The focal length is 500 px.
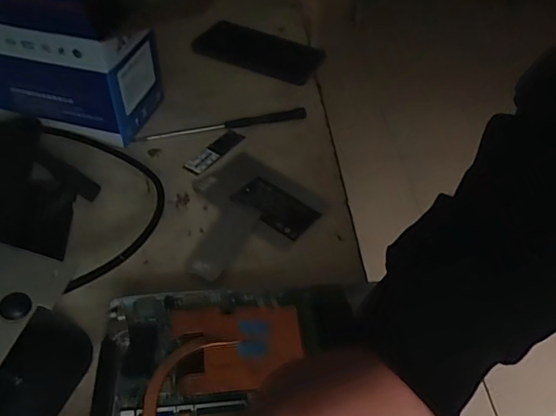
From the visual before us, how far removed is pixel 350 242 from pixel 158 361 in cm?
19.3

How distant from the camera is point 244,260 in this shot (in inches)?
16.64

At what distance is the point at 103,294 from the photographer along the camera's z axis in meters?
0.375

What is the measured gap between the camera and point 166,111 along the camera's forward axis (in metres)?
0.533

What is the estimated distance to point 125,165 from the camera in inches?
18.38

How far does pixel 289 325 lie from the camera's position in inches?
13.99

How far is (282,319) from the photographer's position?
1.177ft

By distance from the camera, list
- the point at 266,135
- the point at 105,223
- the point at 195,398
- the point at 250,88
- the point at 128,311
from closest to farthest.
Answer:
1. the point at 195,398
2. the point at 128,311
3. the point at 105,223
4. the point at 266,135
5. the point at 250,88

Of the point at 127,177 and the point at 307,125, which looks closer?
the point at 127,177

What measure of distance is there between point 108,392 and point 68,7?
0.904ft

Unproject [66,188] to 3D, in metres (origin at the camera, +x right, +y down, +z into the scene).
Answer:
(-0.180, -0.016, 0.431)

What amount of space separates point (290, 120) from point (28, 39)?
25.9cm

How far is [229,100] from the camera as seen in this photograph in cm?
57.4

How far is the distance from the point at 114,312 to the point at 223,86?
316 mm

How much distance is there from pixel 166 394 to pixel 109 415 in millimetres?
36

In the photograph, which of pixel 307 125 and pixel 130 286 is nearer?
pixel 130 286

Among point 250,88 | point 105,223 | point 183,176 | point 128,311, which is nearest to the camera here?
point 128,311

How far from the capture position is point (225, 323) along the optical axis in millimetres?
355

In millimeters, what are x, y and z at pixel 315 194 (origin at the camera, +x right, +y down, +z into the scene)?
(36, -13, 481)

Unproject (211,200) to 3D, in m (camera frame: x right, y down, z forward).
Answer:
(-0.061, -0.007, 0.459)

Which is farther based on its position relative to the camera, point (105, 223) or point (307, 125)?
point (307, 125)

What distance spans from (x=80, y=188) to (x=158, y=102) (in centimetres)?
13.9

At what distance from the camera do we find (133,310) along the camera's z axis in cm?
36.2
